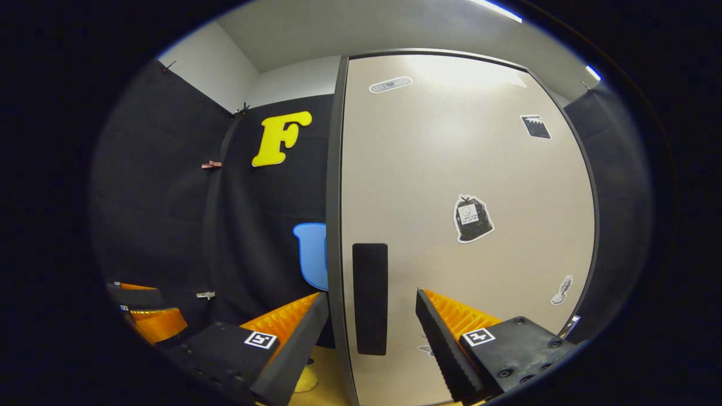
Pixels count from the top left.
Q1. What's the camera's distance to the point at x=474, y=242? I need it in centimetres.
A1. About 15.2 centimetres.

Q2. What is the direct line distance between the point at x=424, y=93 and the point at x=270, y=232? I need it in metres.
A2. About 0.675 metres.

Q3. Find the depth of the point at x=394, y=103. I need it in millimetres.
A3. About 198 millimetres.

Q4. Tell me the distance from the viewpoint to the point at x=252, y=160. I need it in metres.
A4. About 0.725 metres.

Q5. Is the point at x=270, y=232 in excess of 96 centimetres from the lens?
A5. No.

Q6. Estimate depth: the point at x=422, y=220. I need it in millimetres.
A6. About 170 millimetres.

